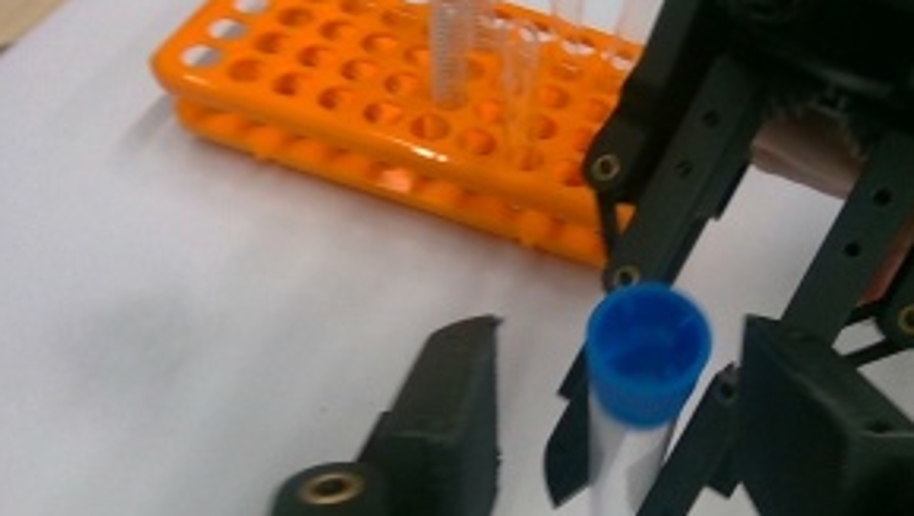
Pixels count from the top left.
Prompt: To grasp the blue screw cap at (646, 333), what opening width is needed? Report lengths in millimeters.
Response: About 16 millimeters.

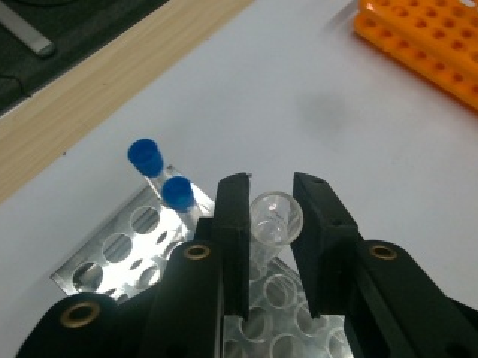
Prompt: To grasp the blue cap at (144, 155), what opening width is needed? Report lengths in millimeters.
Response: About 19 millimeters.

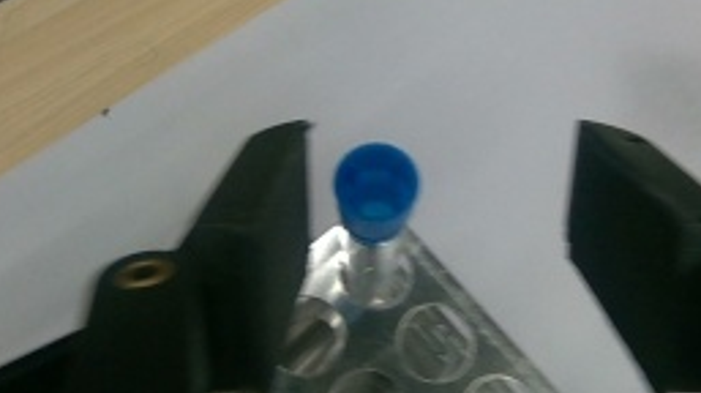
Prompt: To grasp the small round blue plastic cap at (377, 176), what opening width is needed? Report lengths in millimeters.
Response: About 15 millimeters.

